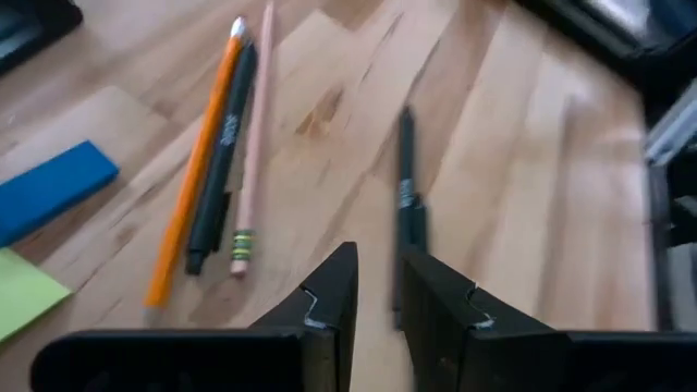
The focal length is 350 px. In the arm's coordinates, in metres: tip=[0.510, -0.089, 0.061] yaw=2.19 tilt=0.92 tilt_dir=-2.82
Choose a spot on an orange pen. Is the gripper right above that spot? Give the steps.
Orange pen: at (197, 179)
Going straight down, the gripper lands at: (321, 306)
Gap right in the image ≈ -0.065 m
Gap up in the image ≈ 0.052 m
Image right, in the arm's axes = (cos(yaw), sin(yaw)) = (cos(2.19), sin(2.19)) = (-0.580, 0.814)
Image up, in the arm's axes = (-sin(yaw), cos(yaw)) = (-0.814, -0.580)
Move = gap right * image right + gap up * image up = -0.065 * (-0.580, 0.814) + 0.052 * (-0.814, -0.580) = (-0.005, -0.083) m
Goal = tip + move = (0.510, -0.089) + (-0.005, -0.083) = (0.505, -0.172) m
Length of the move = sqrt((-0.005)^2 + (-0.083)^2) = 0.083 m
Lined up (within 0.02 m)? 0.083 >= 0.02, so no
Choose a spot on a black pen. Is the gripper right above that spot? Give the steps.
Black pen: at (405, 189)
Going straight down, the gripper lands at: (321, 306)
Gap right in the image ≈ 0.046 m
Gap up in the image ≈ 0.068 m
Image right, in the arm's axes = (cos(yaw), sin(yaw)) = (cos(2.19), sin(2.19)) = (-0.580, 0.814)
Image up, in the arm's axes = (-sin(yaw), cos(yaw)) = (-0.814, -0.580)
Move = gap right * image right + gap up * image up = 0.046 * (-0.580, 0.814) + 0.068 * (-0.814, -0.580) = (-0.082, -0.002) m
Goal = tip + move = (0.510, -0.089) + (-0.082, -0.002) = (0.428, -0.091) m
Length of the move = sqrt((-0.082)^2 + (-0.002)^2) = 0.082 m
Lined up (within 0.02 m)? 0.082 >= 0.02, so no
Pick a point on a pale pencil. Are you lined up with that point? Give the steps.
Pale pencil: at (256, 147)
Going straight down, the gripper lands at: (321, 306)
Gap right in the image ≈ -0.041 m
Gap up in the image ≈ 0.079 m
Image right, in the arm's axes = (cos(yaw), sin(yaw)) = (cos(2.19), sin(2.19)) = (-0.580, 0.814)
Image up, in the arm's axes = (-sin(yaw), cos(yaw)) = (-0.814, -0.580)
Move = gap right * image right + gap up * image up = -0.041 * (-0.580, 0.814) + 0.079 * (-0.814, -0.580) = (-0.041, -0.079) m
Goal = tip + move = (0.510, -0.089) + (-0.041, -0.079) = (0.469, -0.168) m
Length of the move = sqrt((-0.041)^2 + (-0.079)^2) = 0.089 m
Lined up (within 0.02 m)? 0.089 >= 0.02, so no
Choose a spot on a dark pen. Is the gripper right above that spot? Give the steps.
Dark pen: at (223, 147)
Going straight down, the gripper lands at: (321, 306)
Gap right in the image ≈ -0.057 m
Gap up in the image ≈ 0.072 m
Image right, in the arm's axes = (cos(yaw), sin(yaw)) = (cos(2.19), sin(2.19)) = (-0.580, 0.814)
Image up, in the arm's axes = (-sin(yaw), cos(yaw)) = (-0.814, -0.580)
Move = gap right * image right + gap up * image up = -0.057 * (-0.580, 0.814) + 0.072 * (-0.814, -0.580) = (-0.026, -0.088) m
Goal = tip + move = (0.510, -0.089) + (-0.026, -0.088) = (0.484, -0.177) m
Length of the move = sqrt((-0.026)^2 + (-0.088)^2) = 0.092 m
Lined up (within 0.02 m)? 0.092 >= 0.02, so no
